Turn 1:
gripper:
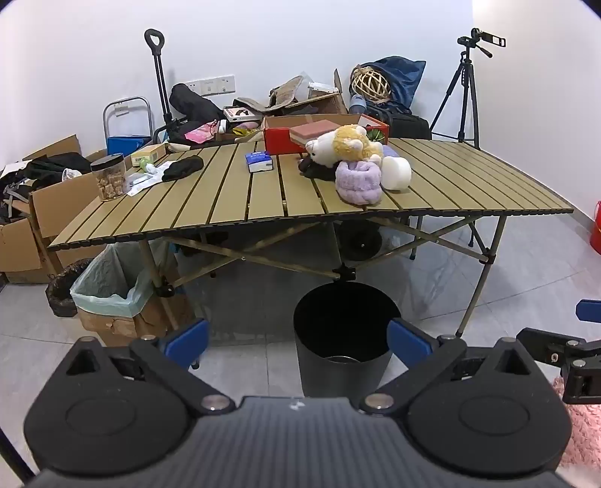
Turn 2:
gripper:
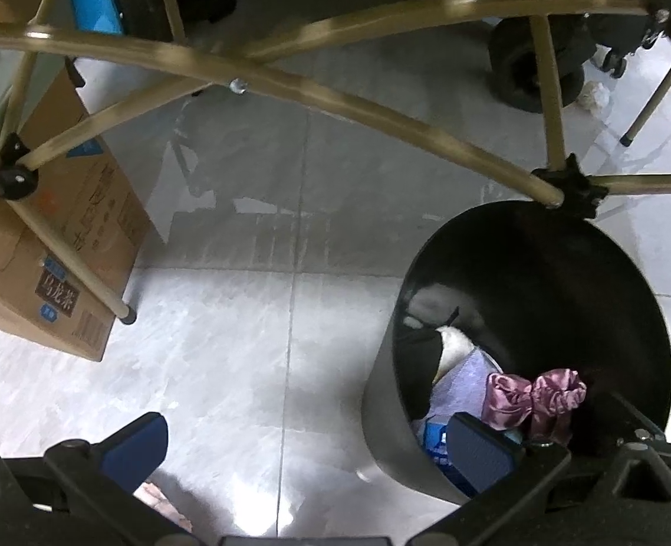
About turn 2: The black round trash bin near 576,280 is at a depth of 33.0 cm.
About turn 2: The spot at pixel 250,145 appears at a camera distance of 64.8 cm.
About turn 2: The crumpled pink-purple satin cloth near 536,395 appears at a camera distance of 37.6 cm.
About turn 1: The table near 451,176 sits 54.5 cm from the camera.
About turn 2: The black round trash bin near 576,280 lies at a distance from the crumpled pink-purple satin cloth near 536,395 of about 11.9 cm.
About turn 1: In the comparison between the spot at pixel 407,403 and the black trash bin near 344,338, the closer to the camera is the spot at pixel 407,403.
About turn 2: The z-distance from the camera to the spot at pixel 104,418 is 46.7 cm.
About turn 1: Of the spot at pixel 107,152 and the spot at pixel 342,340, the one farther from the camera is the spot at pixel 107,152.
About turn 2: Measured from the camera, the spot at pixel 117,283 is 51.8 cm away.
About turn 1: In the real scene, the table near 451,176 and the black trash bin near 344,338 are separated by 46.1 cm, point to point.
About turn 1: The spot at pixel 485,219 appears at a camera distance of 135.8 cm.
